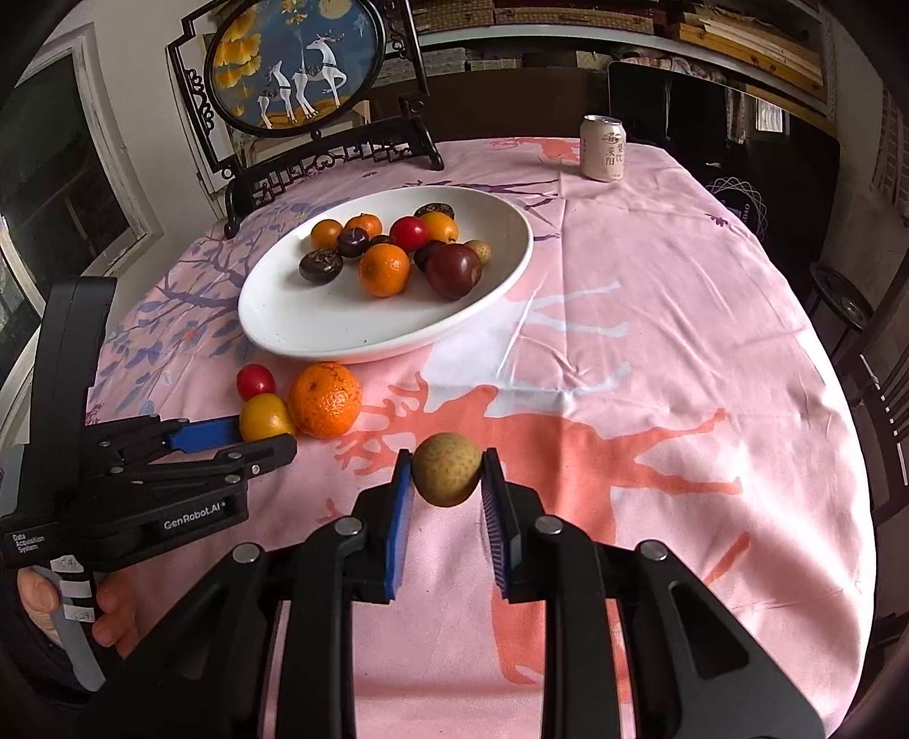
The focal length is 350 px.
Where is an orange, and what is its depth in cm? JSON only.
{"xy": [326, 396], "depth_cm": 18.3}
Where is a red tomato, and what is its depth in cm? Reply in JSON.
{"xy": [254, 381], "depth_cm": 21.2}
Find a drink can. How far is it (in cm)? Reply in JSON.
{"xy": [604, 137], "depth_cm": 34.6}
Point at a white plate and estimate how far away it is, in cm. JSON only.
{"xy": [288, 316], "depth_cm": 27.2}
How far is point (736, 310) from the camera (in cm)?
20.7
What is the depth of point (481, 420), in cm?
19.3
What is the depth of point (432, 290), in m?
0.266
